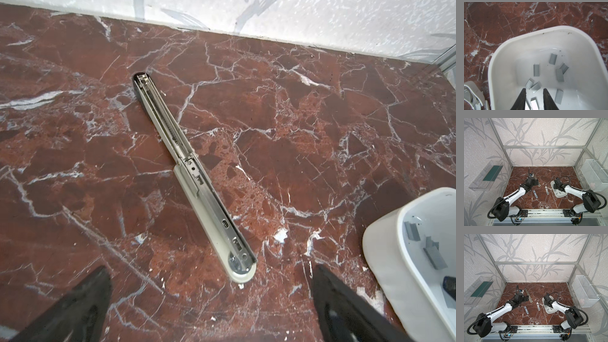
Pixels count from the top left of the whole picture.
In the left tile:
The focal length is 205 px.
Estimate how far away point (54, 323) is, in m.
0.063
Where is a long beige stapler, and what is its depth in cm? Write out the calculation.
Position in the image: (191, 182)
Opposite edges: (133, 75), (249, 279)
Size in pixels = sqrt((249 - 133)**2 + (279 - 75)**2) = 235 px
Physical size ~ 28.8 cm
Distance from the camera = focal length * physical size / size in pixels = 205 * 28.8 / 235 = 25.1 cm
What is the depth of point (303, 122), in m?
0.356
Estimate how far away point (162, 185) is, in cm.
26.0
